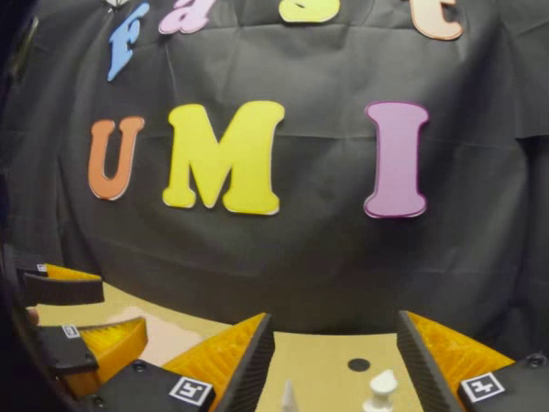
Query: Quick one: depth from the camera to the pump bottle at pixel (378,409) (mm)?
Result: approx. 333 mm
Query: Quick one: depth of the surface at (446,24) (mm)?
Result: approx. 661 mm
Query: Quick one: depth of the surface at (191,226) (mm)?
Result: approx. 861 mm
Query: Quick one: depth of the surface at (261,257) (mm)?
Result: approx. 815 mm
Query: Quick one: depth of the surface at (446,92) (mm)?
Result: approx. 665 mm
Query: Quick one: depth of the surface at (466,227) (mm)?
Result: approx. 699 mm
